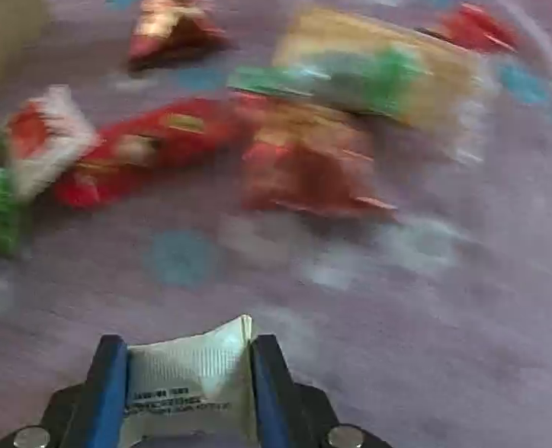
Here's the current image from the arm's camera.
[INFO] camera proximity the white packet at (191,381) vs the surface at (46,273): white packet at (191,381)
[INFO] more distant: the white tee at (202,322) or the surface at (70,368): no white tee visible
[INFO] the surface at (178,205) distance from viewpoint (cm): 16.4
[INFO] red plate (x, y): not in the image
